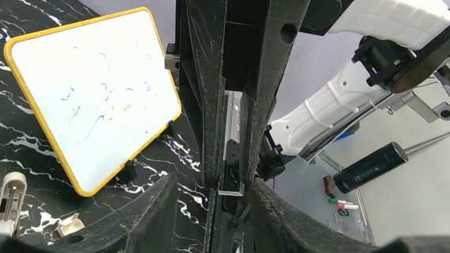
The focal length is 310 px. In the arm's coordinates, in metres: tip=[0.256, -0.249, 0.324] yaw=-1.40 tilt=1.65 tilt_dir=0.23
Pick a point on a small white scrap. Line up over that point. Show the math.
Small white scrap: pixel (72, 224)
Spot straight below the gripper: (208, 186)
Gap right in the image ≈ -0.003 m
Gap up in the image ≈ 0.114 m (measured parallel to the ground, though from here the point appears below the landing spot)
Image right, in the arm's axes = (cos(yaw), sin(yaw)) = (cos(-1.40), sin(-1.40)) = (0.170, -0.985)
Image up, in the arm's axes = (-sin(yaw), cos(yaw)) = (0.985, 0.170)
Move = gap right × image right + gap up × image up = -0.003 × (0.170, -0.985) + 0.114 × (0.985, 0.170) = (0.112, 0.022) m
Target = tip + move = (0.256, -0.249) + (0.112, 0.022) = (0.368, -0.227) m
Length of the move = √(0.112² + 0.022²) = 0.114 m
Lined up already (within 0.02 m)? 0.114 ≥ 0.02, so no
